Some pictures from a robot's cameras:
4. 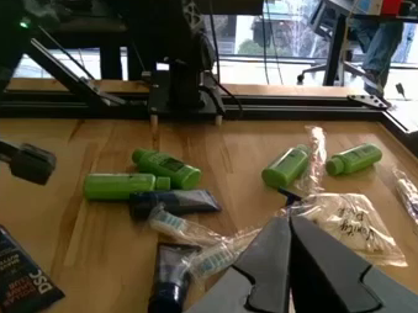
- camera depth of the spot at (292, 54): 358.9 centimetres.
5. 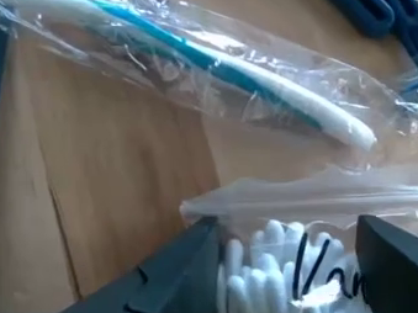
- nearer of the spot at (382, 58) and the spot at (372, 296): The spot at (372, 296).
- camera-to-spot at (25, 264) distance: 9.9 centimetres.
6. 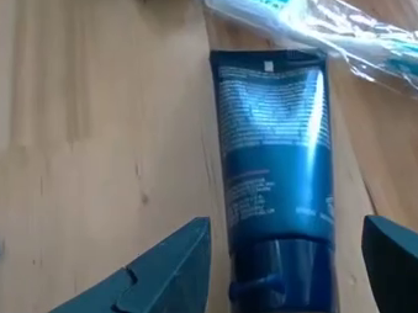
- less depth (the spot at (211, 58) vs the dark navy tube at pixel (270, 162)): The dark navy tube at pixel (270, 162).
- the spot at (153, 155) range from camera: 14.5 centimetres.
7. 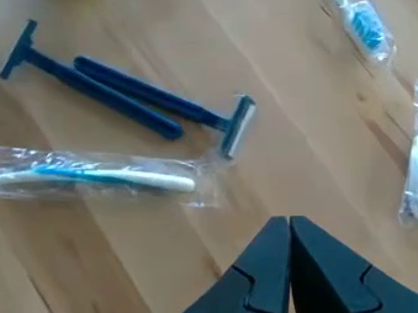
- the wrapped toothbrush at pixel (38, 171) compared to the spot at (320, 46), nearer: The wrapped toothbrush at pixel (38, 171).
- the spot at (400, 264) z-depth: 23.2 centimetres.
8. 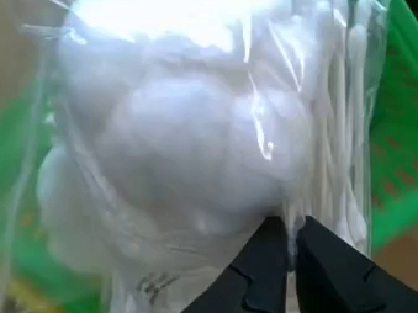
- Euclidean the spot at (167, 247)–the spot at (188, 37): 5.6 centimetres.
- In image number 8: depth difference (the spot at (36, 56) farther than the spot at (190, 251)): 6.6 centimetres.
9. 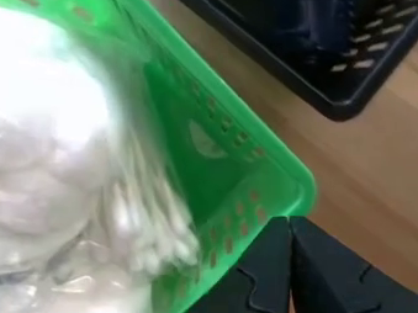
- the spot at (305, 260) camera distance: 8.0 centimetres.
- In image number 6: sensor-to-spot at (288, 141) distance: 12.1 centimetres.
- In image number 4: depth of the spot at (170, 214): 45.8 centimetres.
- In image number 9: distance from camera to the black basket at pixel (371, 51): 11.9 centimetres.
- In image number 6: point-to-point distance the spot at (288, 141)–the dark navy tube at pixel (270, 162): 1.0 centimetres.
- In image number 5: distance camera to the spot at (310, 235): 10.0 centimetres.
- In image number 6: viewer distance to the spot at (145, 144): 14.7 centimetres.
